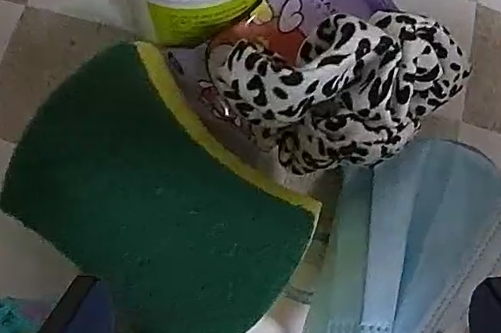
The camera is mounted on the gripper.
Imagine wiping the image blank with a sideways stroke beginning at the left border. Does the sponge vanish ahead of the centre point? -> yes
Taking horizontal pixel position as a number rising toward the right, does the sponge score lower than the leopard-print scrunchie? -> yes
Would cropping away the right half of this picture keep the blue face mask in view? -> no
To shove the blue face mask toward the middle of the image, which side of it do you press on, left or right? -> right
